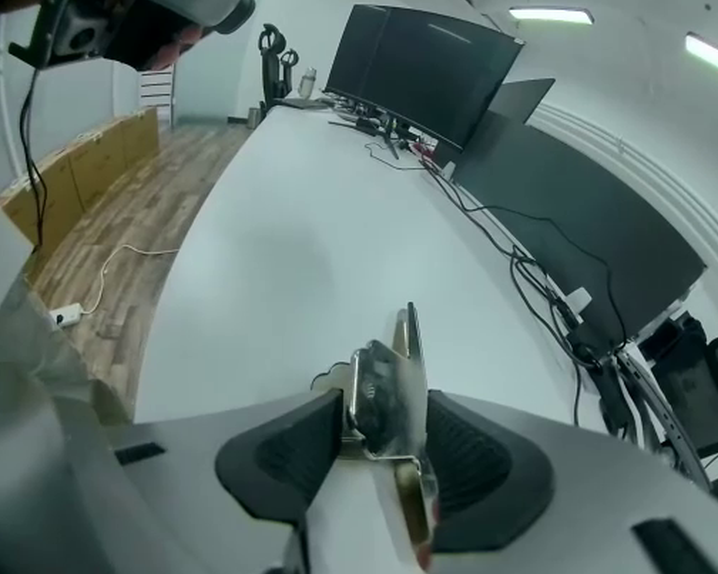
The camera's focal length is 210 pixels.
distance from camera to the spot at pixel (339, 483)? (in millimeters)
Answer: 96 mm.
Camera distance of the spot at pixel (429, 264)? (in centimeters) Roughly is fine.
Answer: 26 cm.
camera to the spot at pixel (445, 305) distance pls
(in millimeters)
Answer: 216 mm.
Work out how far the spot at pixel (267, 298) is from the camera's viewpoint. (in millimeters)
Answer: 161 mm.
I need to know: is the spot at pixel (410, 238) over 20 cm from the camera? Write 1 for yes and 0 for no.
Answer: 1
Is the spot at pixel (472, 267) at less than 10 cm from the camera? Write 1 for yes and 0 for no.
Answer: 0
